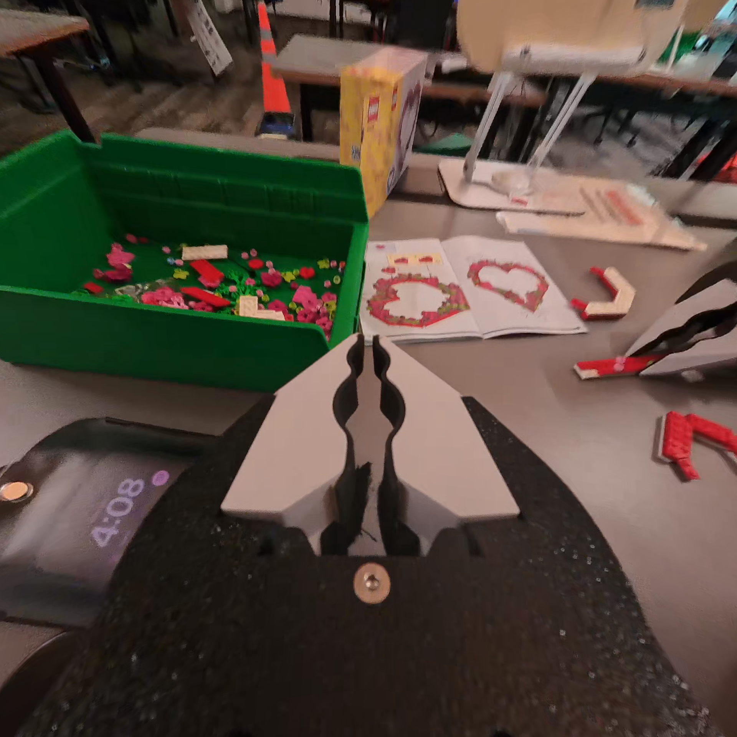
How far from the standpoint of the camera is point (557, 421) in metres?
0.267

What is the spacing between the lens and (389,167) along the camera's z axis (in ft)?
1.418

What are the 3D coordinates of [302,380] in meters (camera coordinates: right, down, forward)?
(-0.022, 0.004, 0.102)

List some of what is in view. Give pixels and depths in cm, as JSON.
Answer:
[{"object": "yellow lego box", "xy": [379, 119], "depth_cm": 34.7}, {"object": "strip", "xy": [610, 365], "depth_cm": 29.6}, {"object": "green bin", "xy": [159, 351], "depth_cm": 21.0}, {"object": "open instruction booklet", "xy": [458, 291], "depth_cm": 35.5}, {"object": "dark phone", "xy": [80, 518], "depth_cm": 18.0}]

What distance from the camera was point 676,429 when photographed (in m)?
0.258

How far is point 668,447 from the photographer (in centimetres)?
24.9

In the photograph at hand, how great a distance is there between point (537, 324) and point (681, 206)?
0.492 m

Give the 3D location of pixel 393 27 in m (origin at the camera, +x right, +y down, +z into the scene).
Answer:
(0.168, -2.315, 2.102)

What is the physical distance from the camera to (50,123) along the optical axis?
7.669 feet

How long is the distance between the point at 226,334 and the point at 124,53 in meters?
5.064

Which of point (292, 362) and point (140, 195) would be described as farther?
point (140, 195)

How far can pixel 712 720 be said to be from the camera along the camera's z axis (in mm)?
165

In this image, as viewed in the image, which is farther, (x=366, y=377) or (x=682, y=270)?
(x=682, y=270)

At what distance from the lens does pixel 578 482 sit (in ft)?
0.776

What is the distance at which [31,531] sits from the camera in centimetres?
17.4

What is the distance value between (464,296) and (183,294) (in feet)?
0.980

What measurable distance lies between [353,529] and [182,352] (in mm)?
165

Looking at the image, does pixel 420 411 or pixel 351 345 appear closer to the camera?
pixel 420 411
